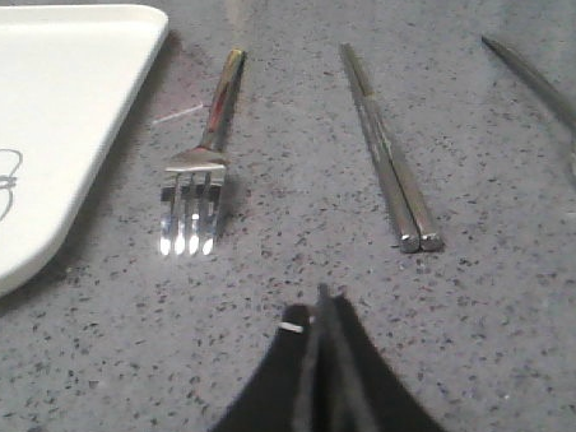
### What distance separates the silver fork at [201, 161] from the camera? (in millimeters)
~249 mm

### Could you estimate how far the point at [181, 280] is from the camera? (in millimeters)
~211 mm

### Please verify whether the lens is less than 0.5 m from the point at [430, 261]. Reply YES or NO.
YES

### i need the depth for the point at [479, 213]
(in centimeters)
~23.3 cm

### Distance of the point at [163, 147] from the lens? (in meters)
~0.283 m

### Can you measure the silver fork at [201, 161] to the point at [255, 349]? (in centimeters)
~9.1 cm

